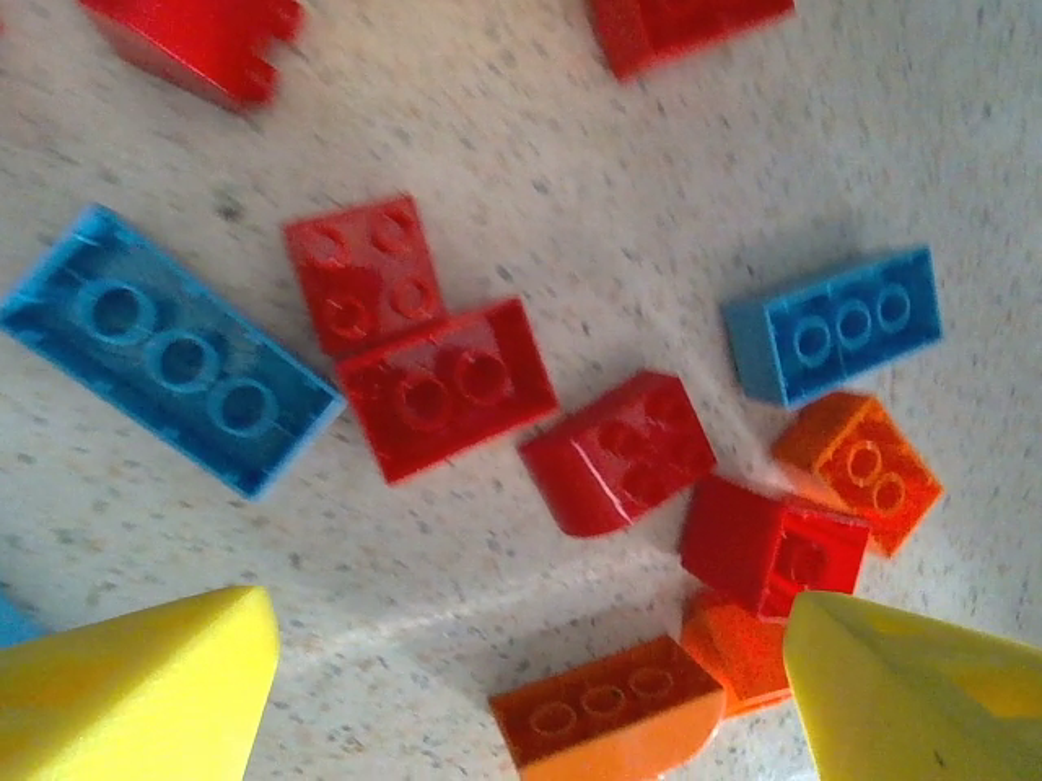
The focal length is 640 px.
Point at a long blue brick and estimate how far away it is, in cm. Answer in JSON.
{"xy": [171, 371], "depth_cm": 13.7}
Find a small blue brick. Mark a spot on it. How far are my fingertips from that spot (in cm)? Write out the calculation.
Where the fingertips would meet: pixel (529, 622), depth ≈ 9.3 cm
Small blue brick: pixel (836, 326), depth ≈ 18.8 cm
Ahead = object depth − fingertip depth = 18.8 − 9.3 = 9.5 cm
Right of the fingertips ≈ 9.3 cm
Down from the fingertips ≈ -5.3 cm
Total distance = √(ahead² + right² + down²) = √(9.5² + 9.3² + (-5.3)²) = 14.3 cm
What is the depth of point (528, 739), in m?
0.18
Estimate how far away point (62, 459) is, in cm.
15.1
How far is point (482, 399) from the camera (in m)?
0.16
